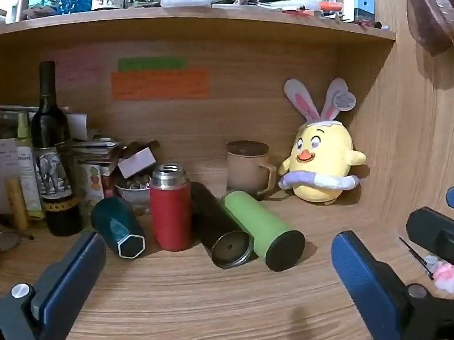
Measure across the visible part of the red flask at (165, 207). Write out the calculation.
Real span ~ 5.9 cm
Opposite edges: (150, 208), (190, 206)
Span in pixels = sqrt((190 - 150)**2 + (208 - 206)**2) = 40 px
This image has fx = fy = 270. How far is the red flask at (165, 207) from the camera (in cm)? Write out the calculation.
Distance from the camera = focal length * real span / span in pixels = 270 * 5.9 / 40 = 39.8 cm
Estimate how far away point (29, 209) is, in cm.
40.9
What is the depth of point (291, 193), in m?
0.627
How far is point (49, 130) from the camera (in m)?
0.367
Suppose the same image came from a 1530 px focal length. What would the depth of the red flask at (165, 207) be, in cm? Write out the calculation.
Distance from the camera = focal length * real span / span in pixels = 1530 * 5.9 / 40 = 225.7 cm
